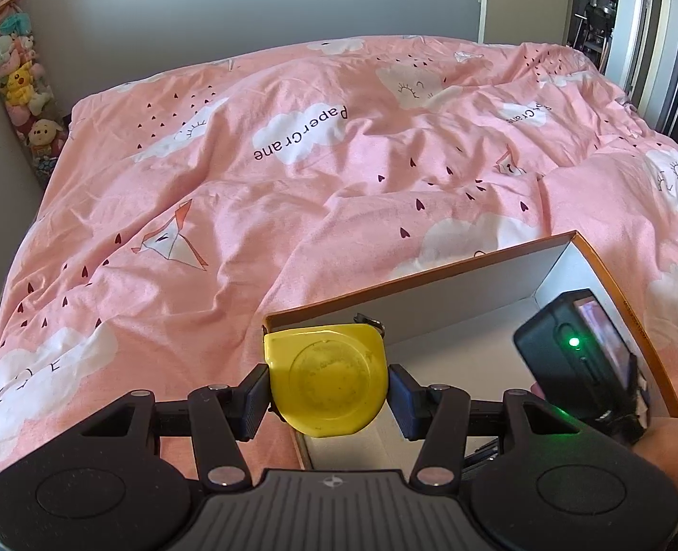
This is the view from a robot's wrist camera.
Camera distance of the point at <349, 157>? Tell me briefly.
Looks like 538 millimeters.

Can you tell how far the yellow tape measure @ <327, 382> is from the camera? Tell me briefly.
About 132 millimeters.

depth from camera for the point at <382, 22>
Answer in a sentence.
The depth is 1541 millimeters.

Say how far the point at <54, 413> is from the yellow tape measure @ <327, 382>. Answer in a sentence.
The distance is about 225 millimeters.

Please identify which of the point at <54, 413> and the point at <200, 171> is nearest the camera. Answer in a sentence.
It looks like the point at <54, 413> is nearer.

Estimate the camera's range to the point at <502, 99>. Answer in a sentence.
I'd estimate 721 millimeters.

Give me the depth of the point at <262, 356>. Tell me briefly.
Roughly 309 millimeters.

